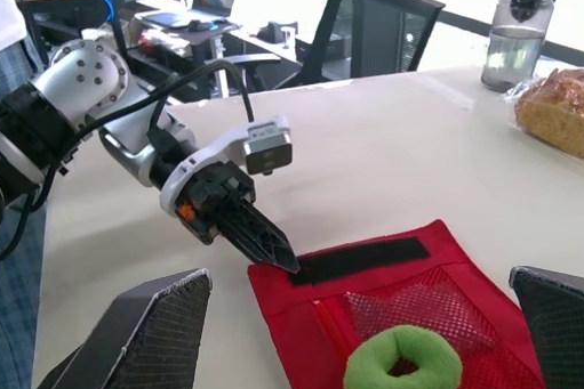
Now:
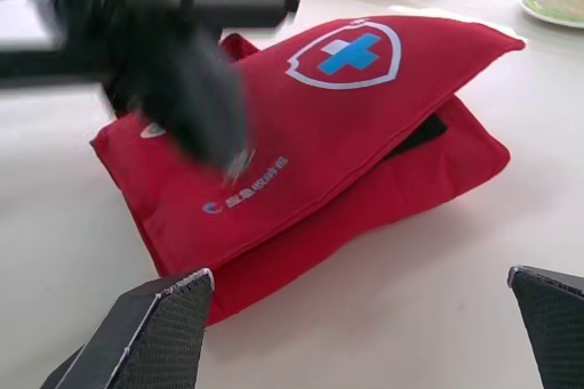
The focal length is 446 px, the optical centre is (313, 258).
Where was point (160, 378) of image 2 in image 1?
on the gripper
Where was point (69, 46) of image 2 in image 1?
moved
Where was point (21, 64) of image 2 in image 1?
moved
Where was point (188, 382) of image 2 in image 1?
on the gripper
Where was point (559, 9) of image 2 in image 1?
out of view
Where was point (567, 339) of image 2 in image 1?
on the gripper
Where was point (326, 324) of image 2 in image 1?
out of view
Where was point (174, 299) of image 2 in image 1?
on the gripper
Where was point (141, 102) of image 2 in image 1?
moved
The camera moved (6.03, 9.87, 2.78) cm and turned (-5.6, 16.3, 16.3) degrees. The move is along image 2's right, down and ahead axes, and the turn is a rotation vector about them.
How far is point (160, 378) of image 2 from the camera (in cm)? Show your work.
In image 1: it moves with the camera, so can't triangulate
Estimated depth ≈ 7.2 cm
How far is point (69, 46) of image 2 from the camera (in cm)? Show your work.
In image 1: it moved, so can't triangulate
Estimated depth ≈ 16.1 cm
